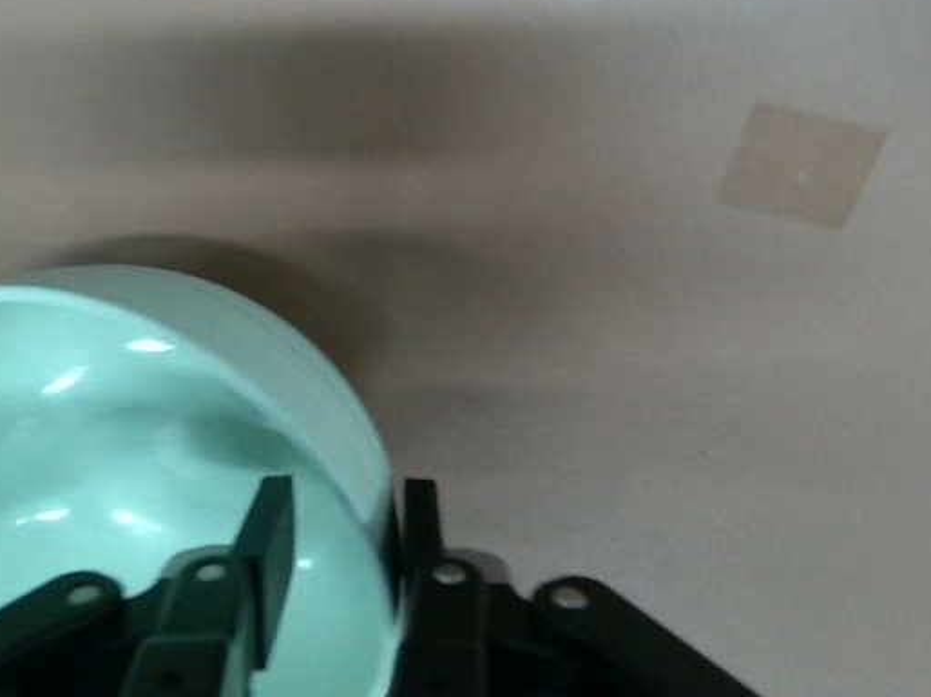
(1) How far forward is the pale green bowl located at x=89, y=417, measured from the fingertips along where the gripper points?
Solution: about 29mm
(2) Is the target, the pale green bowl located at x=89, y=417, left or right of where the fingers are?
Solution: left
